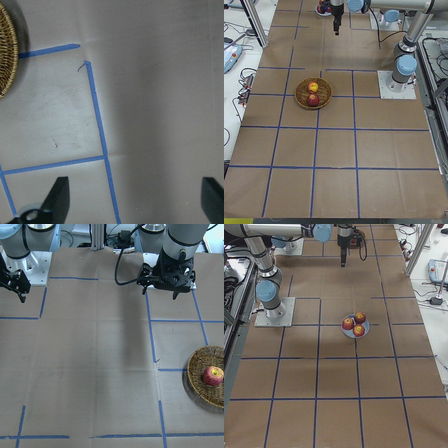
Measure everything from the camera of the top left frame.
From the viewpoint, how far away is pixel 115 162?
0.484 metres

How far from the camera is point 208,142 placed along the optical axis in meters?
0.469

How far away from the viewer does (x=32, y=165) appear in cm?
48.8

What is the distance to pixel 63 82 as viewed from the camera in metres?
0.435

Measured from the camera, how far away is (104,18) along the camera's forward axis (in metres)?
0.401

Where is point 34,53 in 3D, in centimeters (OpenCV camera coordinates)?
(-14.9, -11.3, 41.9)

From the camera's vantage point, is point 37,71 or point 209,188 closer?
point 209,188

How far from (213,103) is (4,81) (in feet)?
1.361

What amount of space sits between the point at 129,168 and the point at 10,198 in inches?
11.33

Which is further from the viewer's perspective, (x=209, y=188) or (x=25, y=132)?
(x=25, y=132)

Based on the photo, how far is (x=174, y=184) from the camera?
499mm

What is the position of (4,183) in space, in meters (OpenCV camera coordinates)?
(-0.245, 0.164, 0.501)

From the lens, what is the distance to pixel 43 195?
50.9cm

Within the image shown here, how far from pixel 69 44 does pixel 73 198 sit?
0.343 meters

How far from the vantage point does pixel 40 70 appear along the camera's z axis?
1.406ft

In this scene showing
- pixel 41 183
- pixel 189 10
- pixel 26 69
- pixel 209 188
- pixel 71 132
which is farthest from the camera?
pixel 41 183

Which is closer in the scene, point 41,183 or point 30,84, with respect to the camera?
point 30,84

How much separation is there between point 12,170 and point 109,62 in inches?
12.58

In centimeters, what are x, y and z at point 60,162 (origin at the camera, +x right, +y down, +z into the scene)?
(-11.5, 11.1, 48.5)

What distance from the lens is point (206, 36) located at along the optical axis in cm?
40.9

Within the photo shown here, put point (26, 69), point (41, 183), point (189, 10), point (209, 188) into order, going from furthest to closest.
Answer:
point (41, 183) > point (26, 69) > point (189, 10) > point (209, 188)

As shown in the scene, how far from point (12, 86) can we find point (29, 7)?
6.02 inches
